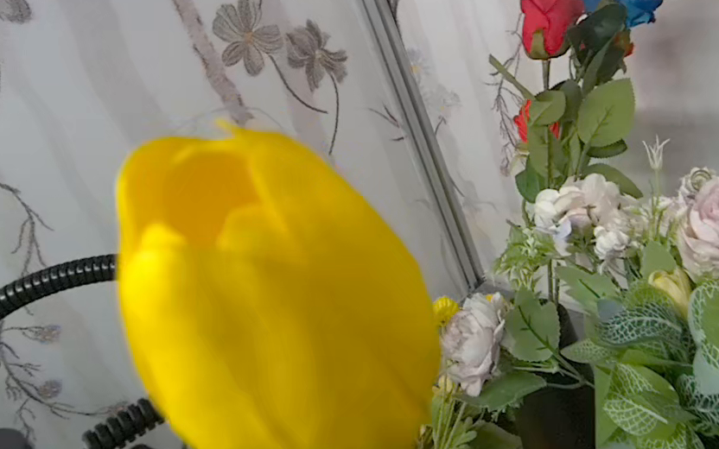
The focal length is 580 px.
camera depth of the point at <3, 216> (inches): 28.9
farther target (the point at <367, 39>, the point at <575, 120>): point at <367, 39>
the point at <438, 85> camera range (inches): 35.4
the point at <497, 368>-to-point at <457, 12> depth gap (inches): 15.1
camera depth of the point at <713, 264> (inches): 11.8
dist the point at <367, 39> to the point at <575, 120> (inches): 20.3
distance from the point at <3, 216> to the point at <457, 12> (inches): 24.0
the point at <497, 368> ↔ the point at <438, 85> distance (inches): 22.7
